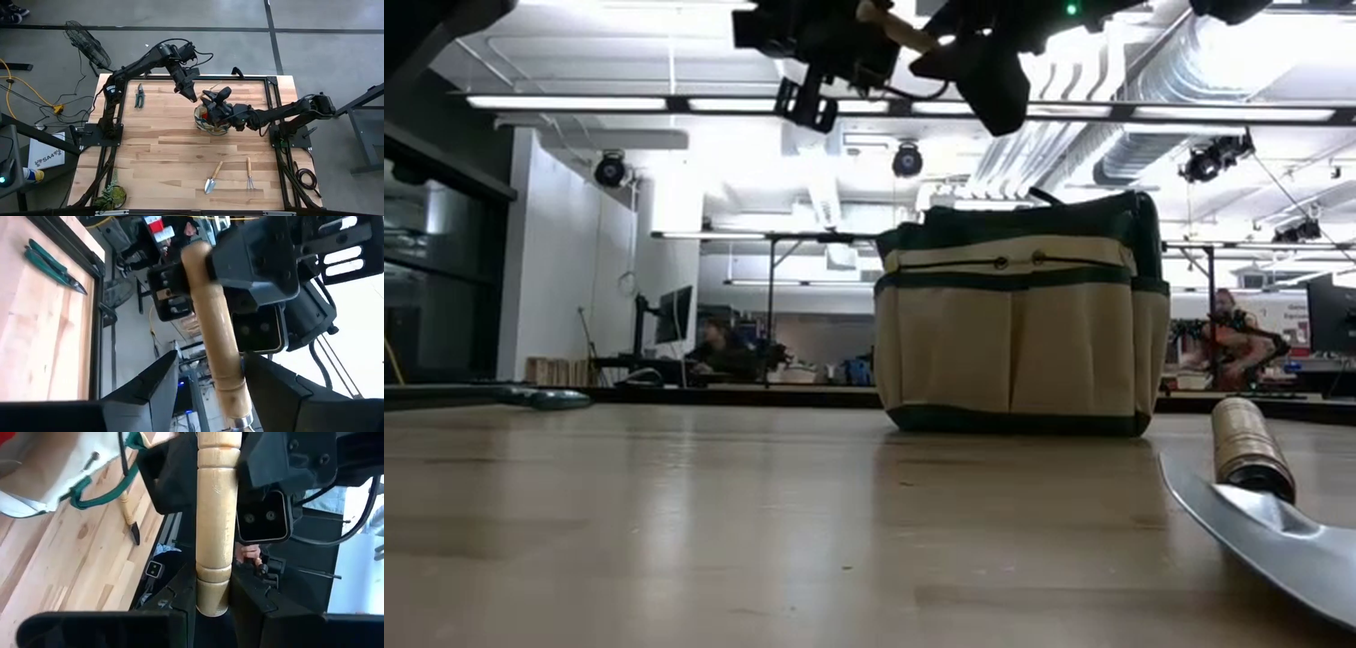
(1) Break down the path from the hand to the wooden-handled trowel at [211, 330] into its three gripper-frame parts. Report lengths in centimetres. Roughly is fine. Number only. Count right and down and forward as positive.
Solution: [0, -2, -1]
